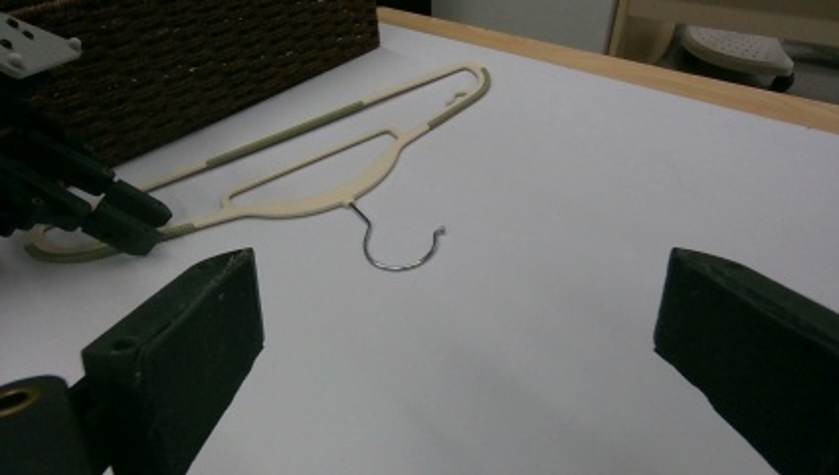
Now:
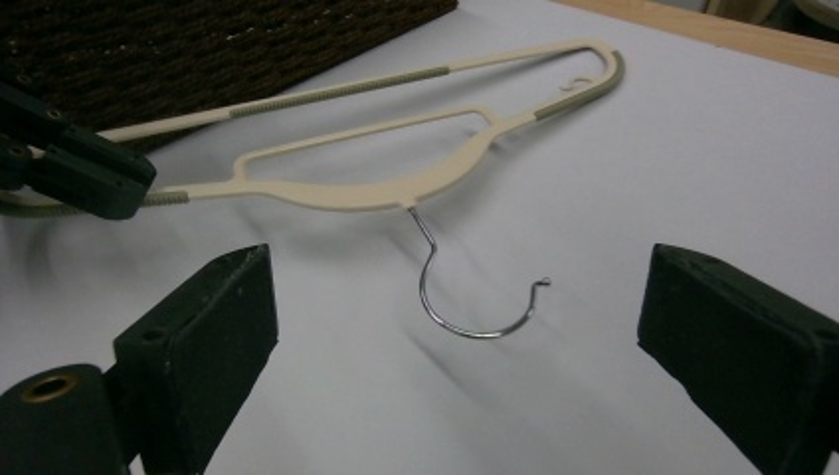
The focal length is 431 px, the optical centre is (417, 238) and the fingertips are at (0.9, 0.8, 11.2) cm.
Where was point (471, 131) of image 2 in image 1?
[386, 145]
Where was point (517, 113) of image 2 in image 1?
[416, 126]
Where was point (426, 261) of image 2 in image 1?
[366, 235]
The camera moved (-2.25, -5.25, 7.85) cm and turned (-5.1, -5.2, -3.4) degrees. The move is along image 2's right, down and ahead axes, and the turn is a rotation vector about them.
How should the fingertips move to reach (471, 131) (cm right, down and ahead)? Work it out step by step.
Same point in image 1: (386, 145)
Lens distortion: small
Corrected for the turn = (386, 145) rotated by (5.1, 5.2, 3.4) degrees = (432, 104)
Shift in x = 432 - 471 = -39 px
Pixels from centre = 432 - 417 = 15 px
Depth = (focal length * move right - pixels from centre * move ahead) / shift = (431 * (-2.25) - 15 * 7.85) / (-39) = (-969.75 - 117.75) / (-39) = -1087.5 / (-39) = 27.9 cm
Right of the camera = (x - centre x) * depth / focal length = (471 - 417) * 27.9 / 431 = 3.5 cm
Down from the camera = (y - centre y) * depth / focal length = (131 - 238) * 27.9 / 431 = -6.9 cm
Offset = (right, down, depth) - fingertips = (3.5, -6.9, 27.9) - (0.9, 0.8, 11.2) = (2.6, -7.7, 16.7) cm
Is that point where the fingertips would close? no
